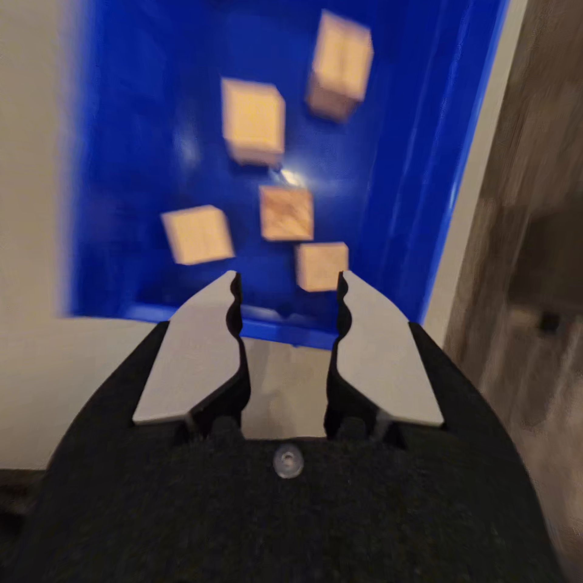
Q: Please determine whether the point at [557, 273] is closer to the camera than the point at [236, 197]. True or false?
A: False
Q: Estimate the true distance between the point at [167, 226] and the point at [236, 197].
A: 0.067 m
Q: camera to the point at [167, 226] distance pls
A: 0.219 m
